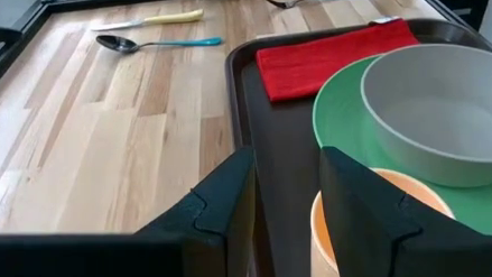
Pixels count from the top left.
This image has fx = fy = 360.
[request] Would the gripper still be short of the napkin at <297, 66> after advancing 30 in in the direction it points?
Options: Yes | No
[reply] No
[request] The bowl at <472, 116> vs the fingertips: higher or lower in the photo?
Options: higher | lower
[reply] higher
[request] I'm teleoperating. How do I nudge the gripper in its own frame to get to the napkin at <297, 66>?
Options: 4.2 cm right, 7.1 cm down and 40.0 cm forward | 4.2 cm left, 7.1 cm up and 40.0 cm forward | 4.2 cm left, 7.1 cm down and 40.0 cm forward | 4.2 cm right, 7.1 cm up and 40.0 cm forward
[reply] 4.2 cm right, 7.1 cm down and 40.0 cm forward
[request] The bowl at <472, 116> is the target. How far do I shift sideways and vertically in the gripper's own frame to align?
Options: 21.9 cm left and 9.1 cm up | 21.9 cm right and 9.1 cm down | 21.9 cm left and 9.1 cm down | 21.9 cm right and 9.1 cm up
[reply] 21.9 cm right and 9.1 cm down
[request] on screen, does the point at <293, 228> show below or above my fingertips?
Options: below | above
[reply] below
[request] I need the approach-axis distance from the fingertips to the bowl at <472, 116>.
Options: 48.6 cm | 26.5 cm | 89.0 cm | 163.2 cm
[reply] 26.5 cm
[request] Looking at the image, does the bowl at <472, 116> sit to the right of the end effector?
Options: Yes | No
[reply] Yes
